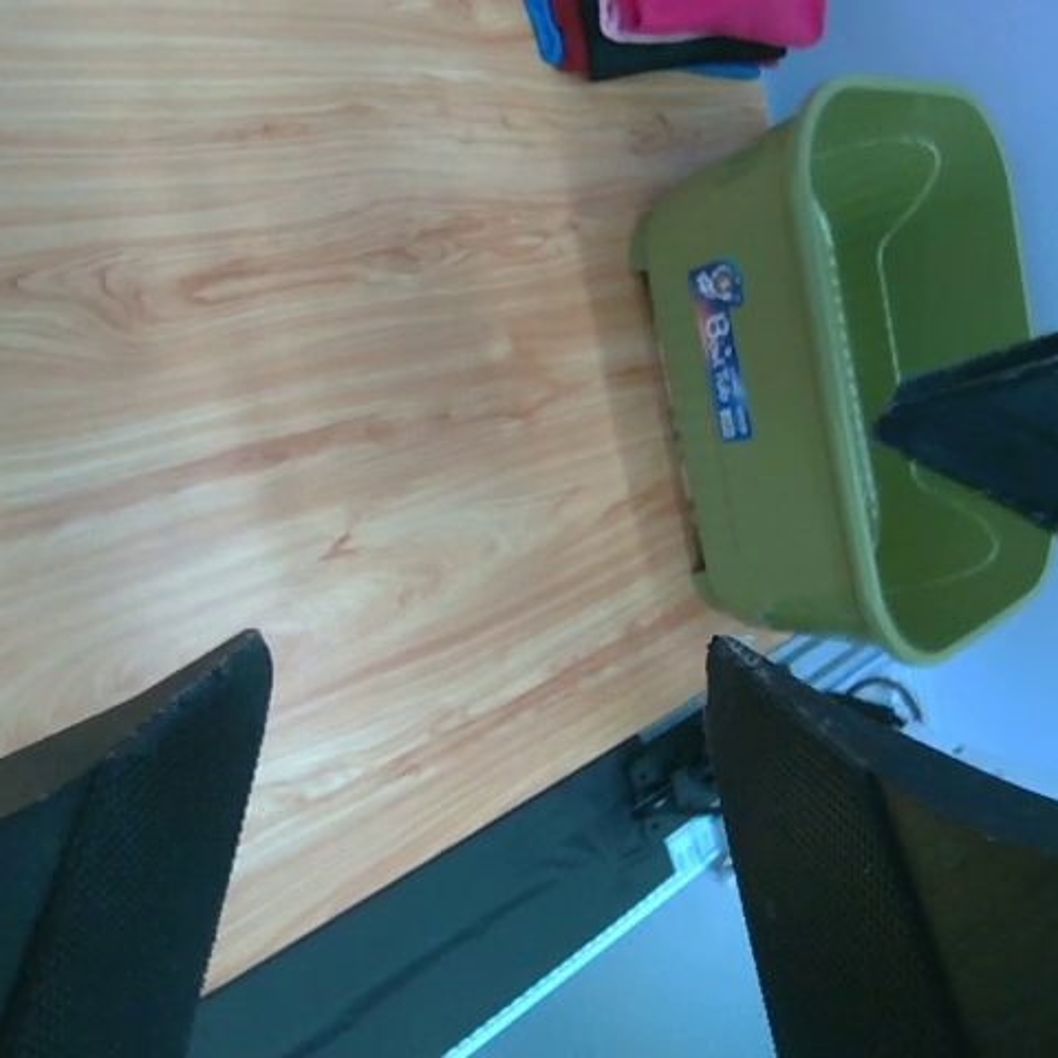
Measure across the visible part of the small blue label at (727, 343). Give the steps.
Real size ~ 11.9 cm
Edge pixels: (713, 264), (745, 439)
Size in the image = sqrt((745 - 713)**2 + (439 - 264)**2) = 178 px
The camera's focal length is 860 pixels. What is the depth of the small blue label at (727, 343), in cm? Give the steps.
Depth = focal length * real size / size in the image = 860 * 11.9 / 178 = 57.5 cm
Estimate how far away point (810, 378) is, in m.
0.527
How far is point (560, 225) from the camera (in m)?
0.607
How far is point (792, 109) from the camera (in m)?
0.768
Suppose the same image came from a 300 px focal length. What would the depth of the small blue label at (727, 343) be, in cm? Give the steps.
Depth = focal length * real size / size in the image = 300 * 11.9 / 178 = 20.1 cm
